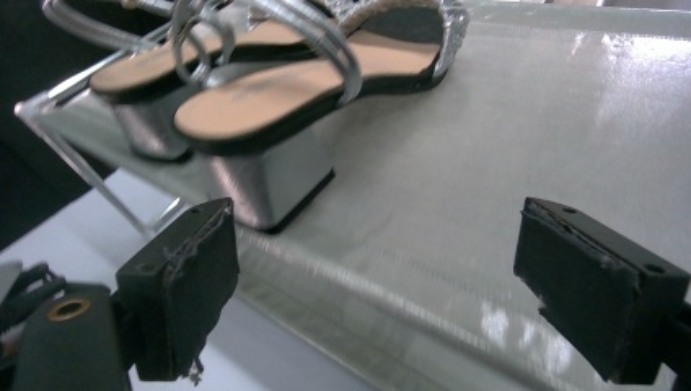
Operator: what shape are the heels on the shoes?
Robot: chunky and block-like
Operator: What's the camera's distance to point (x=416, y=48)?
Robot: The depth is 25.1 cm.
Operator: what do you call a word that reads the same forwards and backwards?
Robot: a palindrome
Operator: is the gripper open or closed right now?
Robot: the gripper is open.
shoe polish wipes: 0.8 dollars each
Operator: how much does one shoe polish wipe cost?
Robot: each wipe costs 0.8 dollars.
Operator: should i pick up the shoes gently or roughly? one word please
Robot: gently
